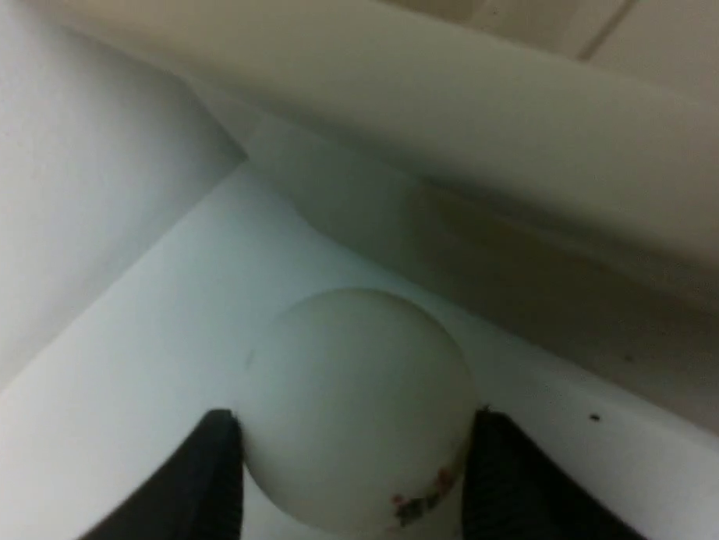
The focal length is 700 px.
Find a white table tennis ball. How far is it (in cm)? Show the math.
Location: (356, 408)
Opposite edges: (327, 529), (385, 293)
Size in pixels = √((385 - 327)² + (529 - 293)²) = 243 px
Actual size ≈ 3.8 cm
Depth = focal length · actual size / size in pixels = 700 · 3.8 / 243 = 10.9 cm
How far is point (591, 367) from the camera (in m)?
0.140
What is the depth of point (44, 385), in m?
0.176
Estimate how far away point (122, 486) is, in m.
0.156
